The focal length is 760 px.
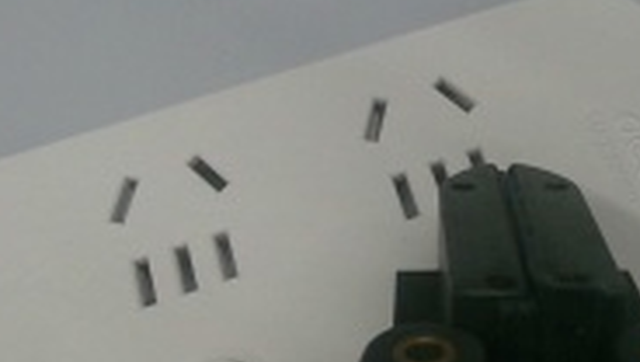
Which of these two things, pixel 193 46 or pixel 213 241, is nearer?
pixel 213 241

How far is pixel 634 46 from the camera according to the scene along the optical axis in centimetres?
13.0

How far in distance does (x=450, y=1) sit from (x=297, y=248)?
78mm

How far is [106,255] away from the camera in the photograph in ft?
0.416

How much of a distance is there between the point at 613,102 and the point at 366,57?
1.75 inches

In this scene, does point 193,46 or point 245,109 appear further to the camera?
point 193,46

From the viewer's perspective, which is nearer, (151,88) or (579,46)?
(579,46)

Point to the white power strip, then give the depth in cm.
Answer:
(206,287), 12.3 cm

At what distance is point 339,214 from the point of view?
12.5 centimetres

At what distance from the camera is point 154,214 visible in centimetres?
12.9

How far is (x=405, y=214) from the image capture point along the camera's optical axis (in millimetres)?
124

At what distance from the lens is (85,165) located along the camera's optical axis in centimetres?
13.4

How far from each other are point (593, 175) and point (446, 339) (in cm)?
6.2

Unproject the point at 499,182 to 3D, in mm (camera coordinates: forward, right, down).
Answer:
(97, 23, 0)

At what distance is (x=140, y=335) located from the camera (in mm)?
121

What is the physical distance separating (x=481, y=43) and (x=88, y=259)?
3.00 inches

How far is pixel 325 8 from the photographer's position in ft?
0.569

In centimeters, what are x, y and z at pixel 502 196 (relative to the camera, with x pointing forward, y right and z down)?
(9.2, 2.3, 0.2)
